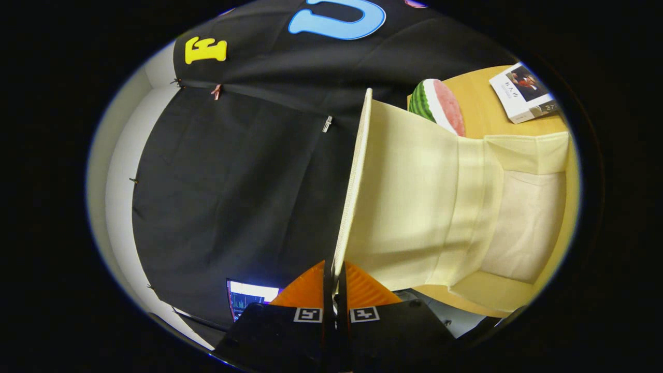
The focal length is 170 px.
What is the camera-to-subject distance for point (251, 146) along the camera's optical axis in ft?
2.550

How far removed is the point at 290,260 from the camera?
2.836ft

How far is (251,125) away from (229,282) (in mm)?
1003

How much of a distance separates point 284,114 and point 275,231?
0.730m

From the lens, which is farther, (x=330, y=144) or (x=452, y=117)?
(x=330, y=144)

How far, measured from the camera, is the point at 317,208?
2.938ft

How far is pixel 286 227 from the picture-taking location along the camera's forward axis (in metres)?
0.855

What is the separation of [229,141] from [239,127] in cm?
10.1

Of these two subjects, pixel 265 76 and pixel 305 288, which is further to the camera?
pixel 265 76

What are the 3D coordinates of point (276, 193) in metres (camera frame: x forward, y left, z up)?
(0.835, 0.300, -0.002)

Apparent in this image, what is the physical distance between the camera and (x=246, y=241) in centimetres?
79.2

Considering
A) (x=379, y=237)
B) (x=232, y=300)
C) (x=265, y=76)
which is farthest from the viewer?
(x=232, y=300)

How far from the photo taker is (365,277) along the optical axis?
0.111 metres

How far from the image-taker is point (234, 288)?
2.267 ft

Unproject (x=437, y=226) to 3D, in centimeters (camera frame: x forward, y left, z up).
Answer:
(20.4, -14.4, -5.3)

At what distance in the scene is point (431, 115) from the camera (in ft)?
1.215

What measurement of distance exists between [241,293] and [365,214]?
1010 mm
